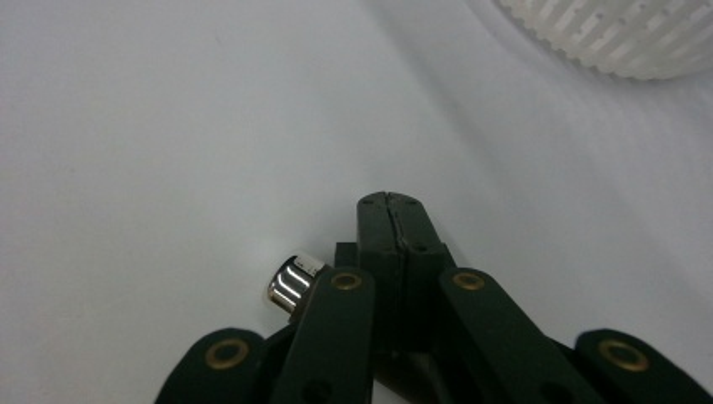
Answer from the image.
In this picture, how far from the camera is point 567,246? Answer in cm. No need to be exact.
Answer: 12
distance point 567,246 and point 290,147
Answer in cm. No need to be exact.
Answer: 10
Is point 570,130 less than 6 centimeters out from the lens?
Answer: No
